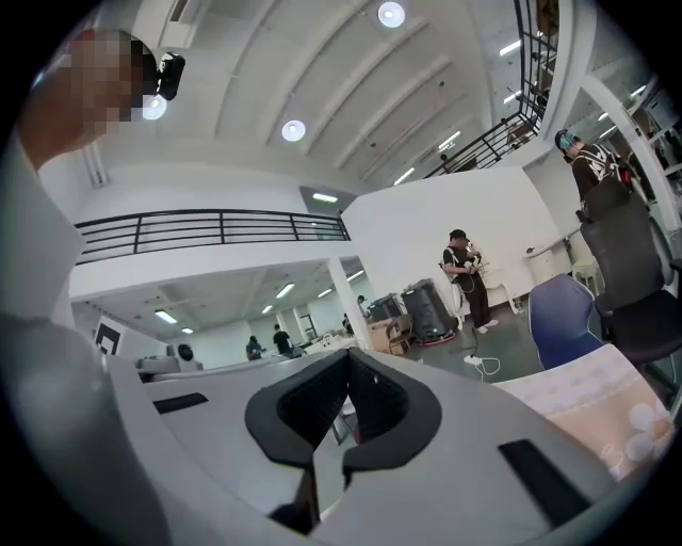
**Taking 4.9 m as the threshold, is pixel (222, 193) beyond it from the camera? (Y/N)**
N

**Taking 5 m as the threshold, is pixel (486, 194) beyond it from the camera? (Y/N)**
N

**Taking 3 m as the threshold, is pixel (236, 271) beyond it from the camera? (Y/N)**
N

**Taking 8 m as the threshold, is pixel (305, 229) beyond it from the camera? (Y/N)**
N

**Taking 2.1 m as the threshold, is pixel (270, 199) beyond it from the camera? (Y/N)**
Y

